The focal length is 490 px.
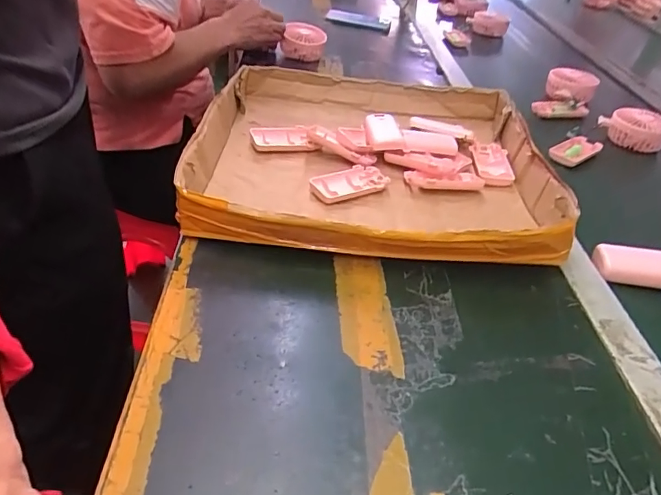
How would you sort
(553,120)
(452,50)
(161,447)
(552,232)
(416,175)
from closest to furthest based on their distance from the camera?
1. (161,447)
2. (552,232)
3. (416,175)
4. (553,120)
5. (452,50)

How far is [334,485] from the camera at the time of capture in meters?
0.323

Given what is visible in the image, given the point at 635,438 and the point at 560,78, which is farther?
the point at 560,78

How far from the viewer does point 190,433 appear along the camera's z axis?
337 millimetres

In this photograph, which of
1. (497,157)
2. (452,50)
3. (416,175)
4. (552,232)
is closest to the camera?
(552,232)

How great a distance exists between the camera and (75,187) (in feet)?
1.541

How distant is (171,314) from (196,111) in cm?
52.5

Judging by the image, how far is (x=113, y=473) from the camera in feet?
1.025

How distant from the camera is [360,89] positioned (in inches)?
27.81

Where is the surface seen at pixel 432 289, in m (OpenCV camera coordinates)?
(0.099, 0.040, 0.475)

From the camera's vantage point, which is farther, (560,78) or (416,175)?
(560,78)

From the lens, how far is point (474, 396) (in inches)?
15.15

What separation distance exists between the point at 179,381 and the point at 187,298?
0.083 metres

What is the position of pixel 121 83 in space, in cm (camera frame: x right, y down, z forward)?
(-29.5, -23.2, 69.2)

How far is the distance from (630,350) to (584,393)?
0.237 ft

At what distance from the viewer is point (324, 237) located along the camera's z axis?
0.463 metres

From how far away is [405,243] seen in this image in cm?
45.8

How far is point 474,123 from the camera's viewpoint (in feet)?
2.341

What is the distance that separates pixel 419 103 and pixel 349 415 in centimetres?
50.3

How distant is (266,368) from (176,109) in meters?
0.556

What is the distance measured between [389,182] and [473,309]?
0.647 ft

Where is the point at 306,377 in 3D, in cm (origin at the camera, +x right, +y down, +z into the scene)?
(-1.9, 10.1, 38.1)

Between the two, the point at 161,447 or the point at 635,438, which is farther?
the point at 635,438
